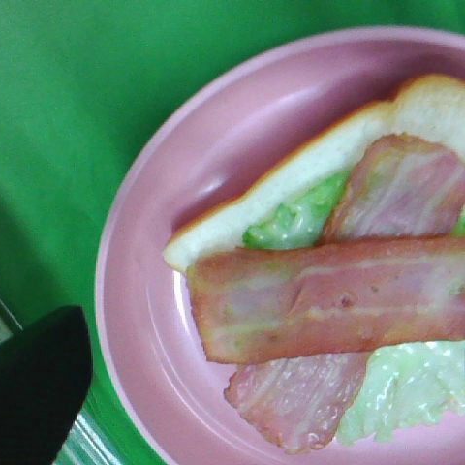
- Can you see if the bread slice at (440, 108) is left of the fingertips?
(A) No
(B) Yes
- A
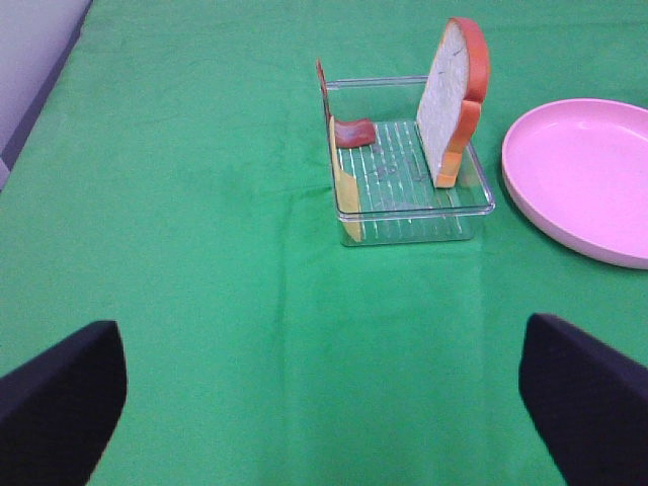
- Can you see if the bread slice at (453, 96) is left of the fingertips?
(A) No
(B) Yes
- A
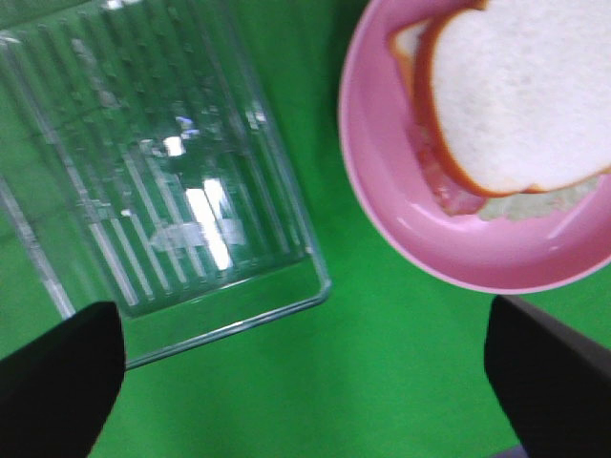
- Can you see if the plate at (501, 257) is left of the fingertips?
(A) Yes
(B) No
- B
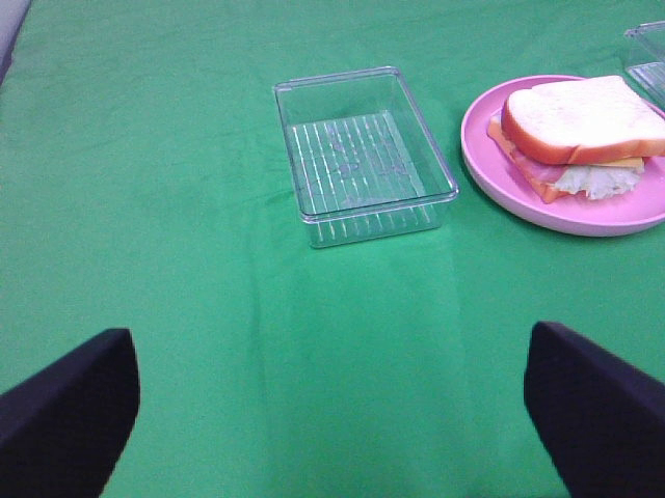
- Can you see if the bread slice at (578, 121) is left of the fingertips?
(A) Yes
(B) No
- B
